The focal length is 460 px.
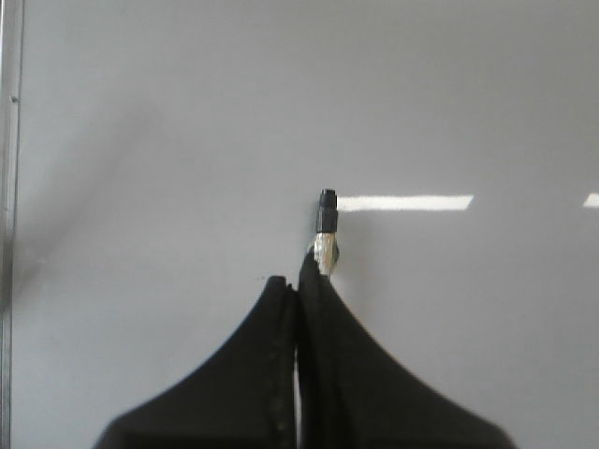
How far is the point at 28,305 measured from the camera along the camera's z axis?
1.393 ft

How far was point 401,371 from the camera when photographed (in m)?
0.078

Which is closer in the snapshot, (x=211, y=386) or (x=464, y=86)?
(x=211, y=386)

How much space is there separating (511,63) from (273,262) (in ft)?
0.978

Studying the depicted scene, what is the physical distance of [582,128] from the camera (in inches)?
17.49

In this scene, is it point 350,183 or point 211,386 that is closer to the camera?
point 211,386

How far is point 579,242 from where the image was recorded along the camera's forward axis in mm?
439

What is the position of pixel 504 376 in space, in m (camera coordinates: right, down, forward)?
(0.191, 0.162, 0.433)

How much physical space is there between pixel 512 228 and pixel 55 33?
46.9cm

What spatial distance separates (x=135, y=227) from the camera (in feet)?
1.415

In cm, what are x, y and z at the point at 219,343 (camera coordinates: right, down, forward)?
(-7.5, 13.1, 43.0)

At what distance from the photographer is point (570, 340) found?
43.5cm

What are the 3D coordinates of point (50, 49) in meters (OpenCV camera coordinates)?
(-0.234, -0.145, 0.433)

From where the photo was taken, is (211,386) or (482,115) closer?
(211,386)

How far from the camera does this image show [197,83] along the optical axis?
0.438 meters

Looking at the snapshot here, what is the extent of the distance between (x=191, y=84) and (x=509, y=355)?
394mm

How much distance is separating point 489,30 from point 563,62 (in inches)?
3.06

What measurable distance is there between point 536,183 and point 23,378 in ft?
1.676

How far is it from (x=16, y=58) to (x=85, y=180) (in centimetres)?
13.1

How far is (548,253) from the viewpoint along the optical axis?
438mm

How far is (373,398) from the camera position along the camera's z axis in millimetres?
66
